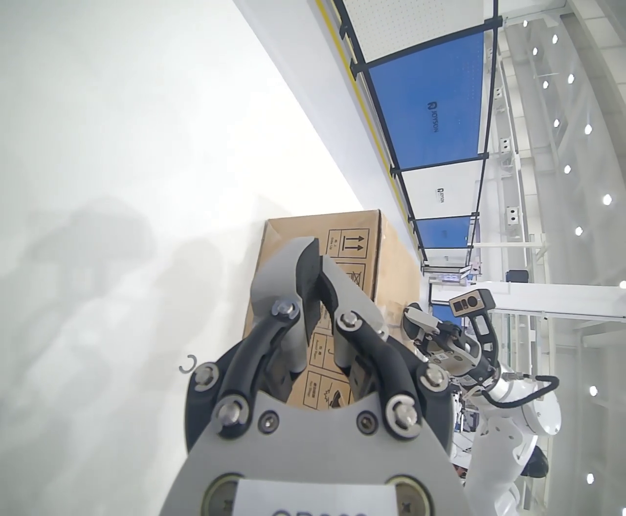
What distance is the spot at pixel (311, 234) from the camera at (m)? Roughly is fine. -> 0.28 meters.
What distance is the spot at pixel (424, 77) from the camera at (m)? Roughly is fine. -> 2.03 meters.
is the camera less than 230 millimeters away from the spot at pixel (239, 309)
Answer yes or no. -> No.
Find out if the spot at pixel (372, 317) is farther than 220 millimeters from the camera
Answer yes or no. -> No.
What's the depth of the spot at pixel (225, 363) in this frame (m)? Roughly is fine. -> 0.08 meters.
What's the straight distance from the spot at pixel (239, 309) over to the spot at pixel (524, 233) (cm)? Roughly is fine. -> 649 centimeters.
